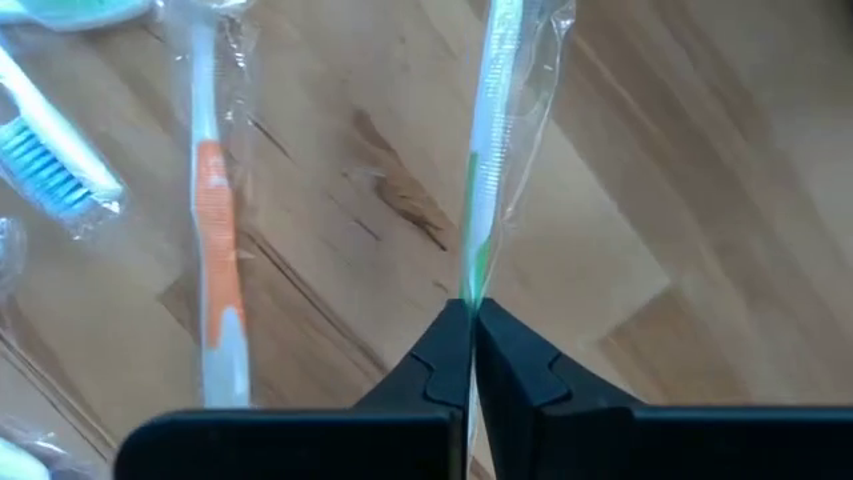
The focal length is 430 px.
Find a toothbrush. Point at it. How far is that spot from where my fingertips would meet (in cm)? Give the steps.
Where the fingertips would meet: pixel (477, 312), depth ≈ 10.9 cm
Toothbrush: pixel (223, 315), depth ≈ 13.3 cm
Forward = object depth - fingertip depth = 13.3 - 10.9 = 2.4 cm
Right of the fingertips ≈ -7.6 cm
Down from the fingertips ≈ 0.5 cm
Straight-line distance = sqrt(forward^2 + right^2 + down^2) = sqrt(2.4^2 + (-7.6)^2 + 0.5^2) = 8.0 cm
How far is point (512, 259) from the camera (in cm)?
13.6
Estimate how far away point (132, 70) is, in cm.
12.5
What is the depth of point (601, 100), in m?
0.131
